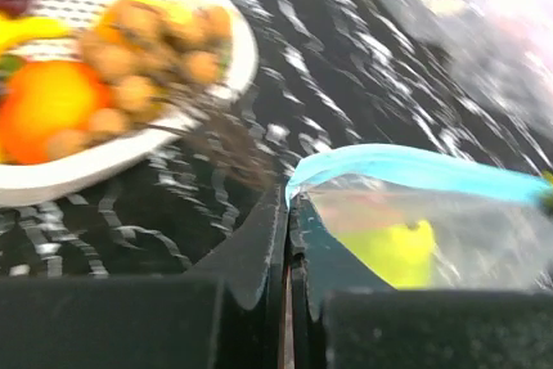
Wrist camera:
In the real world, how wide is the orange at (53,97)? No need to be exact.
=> 0.07 m
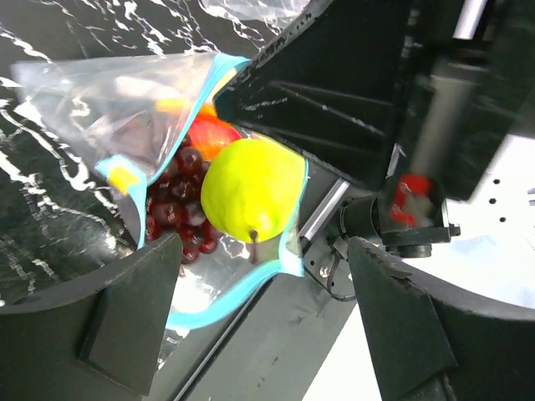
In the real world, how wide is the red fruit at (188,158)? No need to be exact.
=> 0.02 m
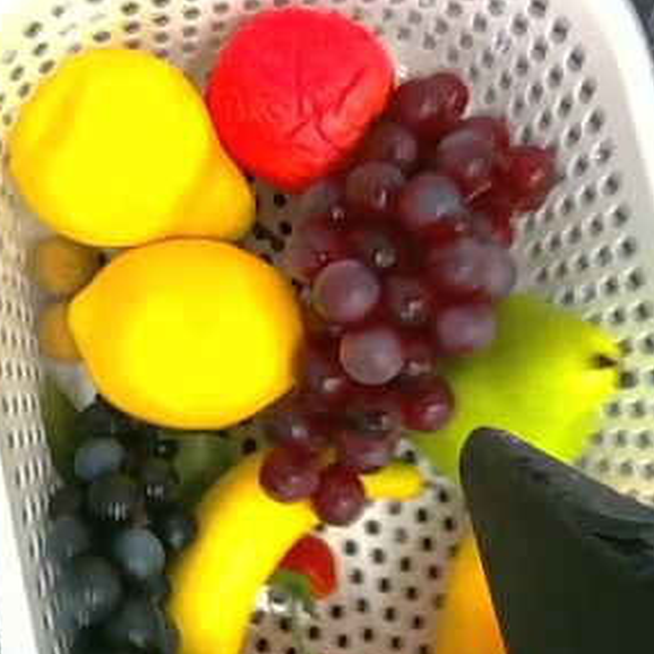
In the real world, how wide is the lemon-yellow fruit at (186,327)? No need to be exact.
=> 0.08 m
